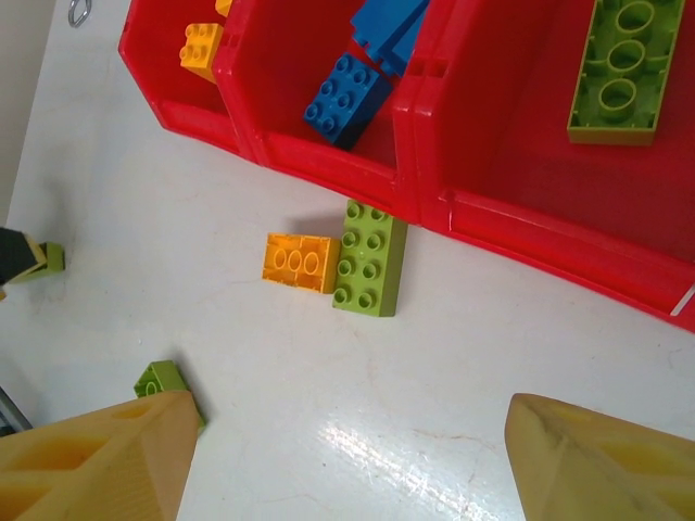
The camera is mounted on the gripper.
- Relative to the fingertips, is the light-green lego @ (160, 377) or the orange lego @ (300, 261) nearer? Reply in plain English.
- The orange lego is the nearer one.
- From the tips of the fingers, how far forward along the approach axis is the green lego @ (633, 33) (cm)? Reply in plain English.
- The green lego @ (633, 33) is 12.7 cm ahead.
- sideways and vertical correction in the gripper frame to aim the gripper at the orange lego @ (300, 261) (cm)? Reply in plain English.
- The sideways and vertical offset from the gripper's axis to the orange lego @ (300, 261) is 3.0 cm left and 4.3 cm down.
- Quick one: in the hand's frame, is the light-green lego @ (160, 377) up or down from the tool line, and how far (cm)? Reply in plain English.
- For the arm to point straight at the light-green lego @ (160, 377), its up/down shift in the tool frame is 15.3 cm down.
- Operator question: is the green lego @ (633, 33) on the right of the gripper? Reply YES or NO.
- YES
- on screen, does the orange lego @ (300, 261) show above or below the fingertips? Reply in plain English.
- In the shot, the orange lego @ (300, 261) is above the fingertips.
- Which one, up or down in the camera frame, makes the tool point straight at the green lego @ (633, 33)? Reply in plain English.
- It has to go up to point at the green lego @ (633, 33).
